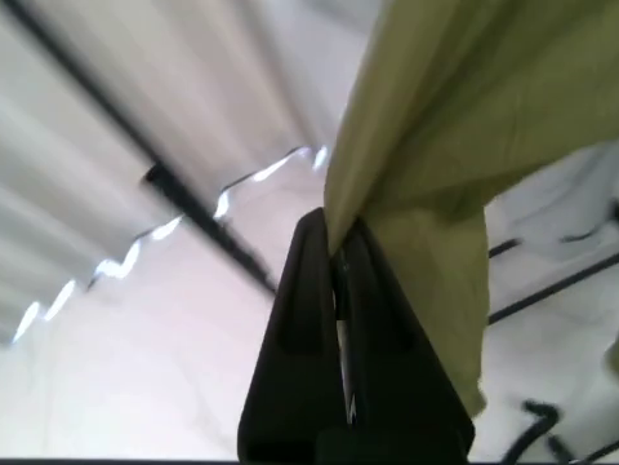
what depth is pixel (127, 129) at
A: 42.8 centimetres
B: 70.2 centimetres
C: 115.1 centimetres
Answer: A
Q: distance between pixel (108, 442) and pixel (106, 203)?
A: 34.6 centimetres
B: 73.5 centimetres
Answer: B
Please compute the straight-line distance between pixel (588, 284) and pixel (87, 368).
A: 144.3 centimetres
B: 268.9 centimetres
C: 41.6 centimetres
D: 77.5 centimetres
Answer: A
Please estimate how far pixel (276, 71) lies from pixel (127, 129).
A: 42.9 centimetres
B: 85.4 centimetres
Answer: B
Where along the depth axis is pixel (306, 199), counting from the camera?
A: 51.4 centimetres
B: 84.3 centimetres
C: 227.3 centimetres
D: 138.5 centimetres
Answer: D
What distance is pixel (108, 442) from the camera at?
A: 31.8 centimetres
B: 60.8 centimetres
C: 222.4 centimetres
D: 116.3 centimetres
Answer: D
